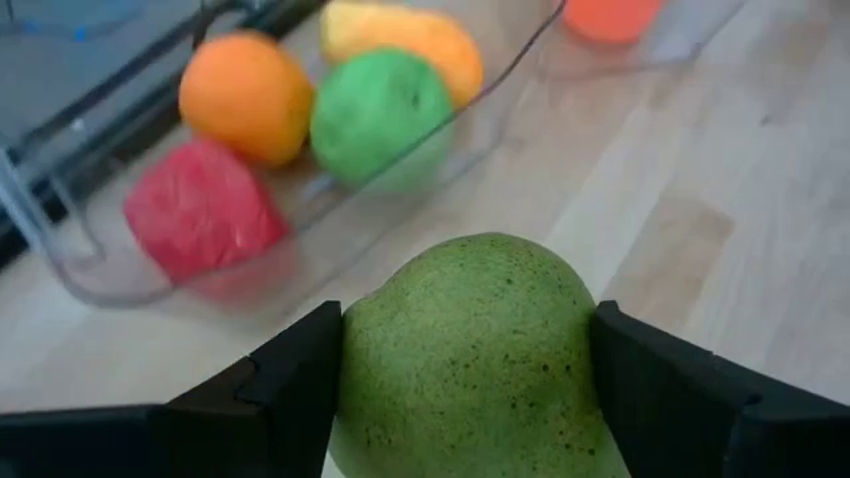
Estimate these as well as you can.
If you spun the picture half a turn, which of the orange seen at x=246, y=88 or the green pear seen at x=468, y=396 would sit lower in the frame?

the orange

Going sideways from the right border of the picture to the green pear seen at x=468, y=396, would the path cross the orange seen at x=246, y=88's horizontal position?

no

If the picture were mirrored horizontally, on which side of the green pear seen at x=468, y=396 would the orange seen at x=246, y=88 show up, right or left?

right

For the green pear seen at x=468, y=396 and the round green fruit seen at x=381, y=98 to be equally far from the camera by moving only the green pear seen at x=468, y=396, should the green pear seen at x=468, y=396 go away from the camera or toward the camera?

away from the camera

